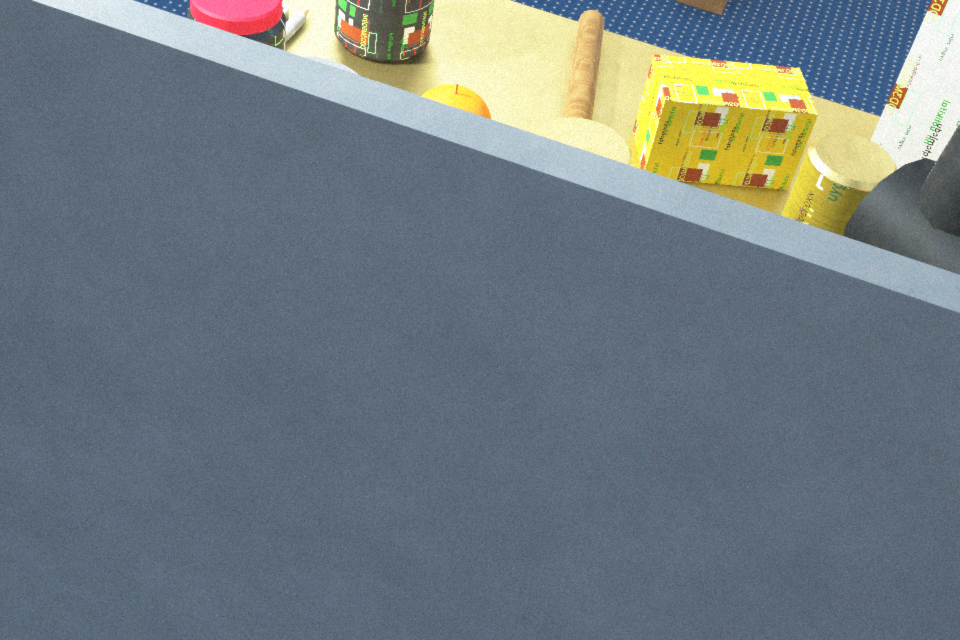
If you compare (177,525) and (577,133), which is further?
(577,133)

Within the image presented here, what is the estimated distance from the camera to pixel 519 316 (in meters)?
0.467

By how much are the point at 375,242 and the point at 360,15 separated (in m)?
0.643

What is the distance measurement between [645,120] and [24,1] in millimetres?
655

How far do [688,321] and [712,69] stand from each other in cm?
62.0

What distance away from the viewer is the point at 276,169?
18.23 inches

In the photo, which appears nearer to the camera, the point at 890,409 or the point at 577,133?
the point at 890,409

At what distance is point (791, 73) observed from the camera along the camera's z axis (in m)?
1.023

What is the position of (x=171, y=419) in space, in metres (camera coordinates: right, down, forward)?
(-0.152, 0.049, 0.596)

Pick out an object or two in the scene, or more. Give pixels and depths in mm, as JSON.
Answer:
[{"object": "box", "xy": [723, 122], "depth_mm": 987}]

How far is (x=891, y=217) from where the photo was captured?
68.8cm

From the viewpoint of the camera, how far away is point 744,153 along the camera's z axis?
101.0 cm

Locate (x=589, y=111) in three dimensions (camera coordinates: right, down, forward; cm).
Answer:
(9.5, -18.0, 104.6)

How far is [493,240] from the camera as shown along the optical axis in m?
0.447

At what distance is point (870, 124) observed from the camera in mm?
1132

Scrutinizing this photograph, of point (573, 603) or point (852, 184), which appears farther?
point (852, 184)

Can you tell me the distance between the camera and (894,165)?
87.2cm

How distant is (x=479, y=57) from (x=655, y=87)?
196 mm
